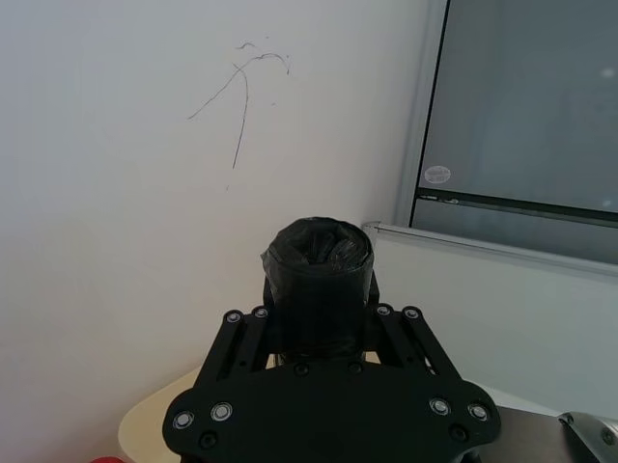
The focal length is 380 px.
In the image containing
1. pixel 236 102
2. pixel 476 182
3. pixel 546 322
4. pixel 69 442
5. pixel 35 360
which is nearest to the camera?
pixel 35 360

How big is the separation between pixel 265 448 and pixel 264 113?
40.0cm

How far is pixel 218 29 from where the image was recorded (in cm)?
34.7

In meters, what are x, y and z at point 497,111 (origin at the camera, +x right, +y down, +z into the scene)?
(0.484, -0.309, 0.962)

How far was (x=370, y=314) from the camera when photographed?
15.3cm

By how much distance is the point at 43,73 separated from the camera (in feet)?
0.76

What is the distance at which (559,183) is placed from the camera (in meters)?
0.92

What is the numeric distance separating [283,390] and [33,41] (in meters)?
0.25

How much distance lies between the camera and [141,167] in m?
0.32

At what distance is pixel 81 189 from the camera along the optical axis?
0.898 ft

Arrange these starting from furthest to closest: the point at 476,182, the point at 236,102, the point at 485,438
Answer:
the point at 476,182
the point at 236,102
the point at 485,438

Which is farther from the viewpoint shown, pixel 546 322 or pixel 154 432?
pixel 546 322

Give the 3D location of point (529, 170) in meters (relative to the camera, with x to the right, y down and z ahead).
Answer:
(0.557, -0.157, 0.948)

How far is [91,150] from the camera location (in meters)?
0.27

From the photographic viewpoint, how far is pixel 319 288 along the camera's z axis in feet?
0.45

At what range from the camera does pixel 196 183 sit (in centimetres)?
37.6

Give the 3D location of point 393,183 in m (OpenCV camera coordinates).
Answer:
(0.234, -0.134, 1.045)

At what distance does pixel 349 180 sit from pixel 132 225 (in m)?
0.47

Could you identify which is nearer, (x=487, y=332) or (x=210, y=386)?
(x=210, y=386)

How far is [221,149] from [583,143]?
0.90 metres

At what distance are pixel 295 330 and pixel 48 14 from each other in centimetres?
24.2

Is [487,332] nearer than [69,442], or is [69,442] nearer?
[69,442]

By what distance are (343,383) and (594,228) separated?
3.437 ft
